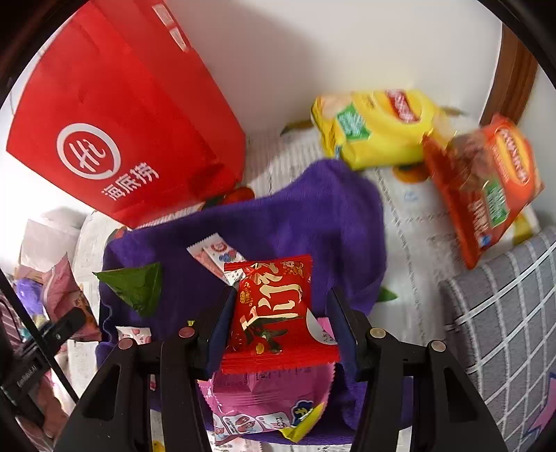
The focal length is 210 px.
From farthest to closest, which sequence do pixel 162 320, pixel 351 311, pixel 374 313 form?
pixel 162 320
pixel 374 313
pixel 351 311

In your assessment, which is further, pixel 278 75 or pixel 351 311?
pixel 278 75

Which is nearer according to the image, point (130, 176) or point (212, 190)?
point (130, 176)

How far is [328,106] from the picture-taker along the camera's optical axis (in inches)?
7.92

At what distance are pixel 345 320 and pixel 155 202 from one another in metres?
0.254

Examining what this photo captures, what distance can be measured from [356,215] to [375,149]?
8.0 centimetres

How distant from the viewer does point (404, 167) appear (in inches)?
8.11

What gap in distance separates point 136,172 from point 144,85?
0.103 m

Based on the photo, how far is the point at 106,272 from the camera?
0.600ft

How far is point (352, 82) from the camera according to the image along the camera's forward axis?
223 mm

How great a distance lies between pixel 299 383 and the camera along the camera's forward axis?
4.67 inches

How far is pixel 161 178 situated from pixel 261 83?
0.556ft

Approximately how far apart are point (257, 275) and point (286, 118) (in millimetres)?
253

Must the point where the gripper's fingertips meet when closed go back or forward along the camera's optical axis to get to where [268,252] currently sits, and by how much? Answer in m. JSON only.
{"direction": "forward", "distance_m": 0.075}

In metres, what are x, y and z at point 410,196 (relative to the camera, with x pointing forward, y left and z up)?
(0.191, -0.133, 0.042)

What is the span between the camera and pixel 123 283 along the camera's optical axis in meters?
0.190

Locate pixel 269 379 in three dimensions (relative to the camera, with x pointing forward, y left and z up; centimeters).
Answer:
(11.3, 0.8, -8.9)

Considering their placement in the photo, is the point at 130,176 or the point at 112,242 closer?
the point at 130,176

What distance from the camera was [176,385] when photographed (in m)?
0.046

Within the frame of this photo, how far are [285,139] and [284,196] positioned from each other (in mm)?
127

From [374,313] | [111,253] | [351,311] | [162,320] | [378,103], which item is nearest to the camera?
[351,311]

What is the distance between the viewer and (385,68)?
0.643ft

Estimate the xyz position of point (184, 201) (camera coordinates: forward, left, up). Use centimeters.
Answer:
(24.9, 12.3, 4.5)

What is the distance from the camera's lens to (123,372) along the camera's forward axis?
0.045m

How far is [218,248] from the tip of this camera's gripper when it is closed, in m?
0.083

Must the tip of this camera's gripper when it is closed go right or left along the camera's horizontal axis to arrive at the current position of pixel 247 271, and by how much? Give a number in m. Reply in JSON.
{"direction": "left", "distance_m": 0.021}

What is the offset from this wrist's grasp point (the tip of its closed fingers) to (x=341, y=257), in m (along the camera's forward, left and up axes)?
(0.036, -0.046, 0.020)
